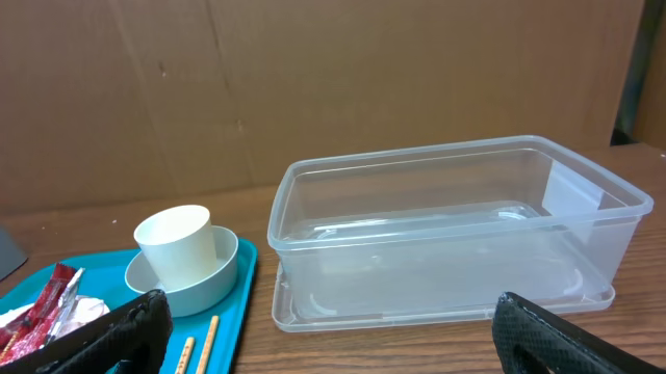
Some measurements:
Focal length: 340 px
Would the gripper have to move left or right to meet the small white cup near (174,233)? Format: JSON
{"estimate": "left"}
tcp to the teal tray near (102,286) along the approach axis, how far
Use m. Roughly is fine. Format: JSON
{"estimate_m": 0.26}
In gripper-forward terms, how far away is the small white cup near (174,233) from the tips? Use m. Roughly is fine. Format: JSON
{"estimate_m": 0.22}
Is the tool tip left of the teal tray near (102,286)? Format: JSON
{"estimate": false}
